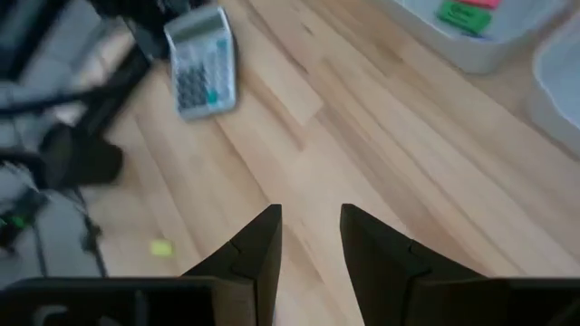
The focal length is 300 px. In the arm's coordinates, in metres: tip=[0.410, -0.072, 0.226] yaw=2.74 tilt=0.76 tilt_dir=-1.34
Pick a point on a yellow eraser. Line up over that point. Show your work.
Yellow eraser: at (161, 248)
Where the gripper would land: (407, 228)
Gap right in the picture ≈ -0.358 m
Gap up in the picture ≈ -0.028 m
Picture right, in the arm's axes = (cos(yaw), sin(yaw)) = (cos(2.74), sin(2.74)) = (-0.920, 0.391)
Picture up, in the arm's axes = (-sin(yaw), cos(yaw)) = (-0.391, -0.920)
Move = gap right × picture right + gap up × picture up = -0.358 × (-0.920, 0.391) + (-0.028) × (-0.391, -0.920) = (0.340, -0.114) m
New position = tip + move = (0.410, -0.072) + (0.340, -0.114) = (0.750, -0.186) m
Length of the move = √(0.340² + (-0.114)²) = 0.359 m
Lined up before the move (within 0.02 m)? 0.359 ≥ 0.02, so no
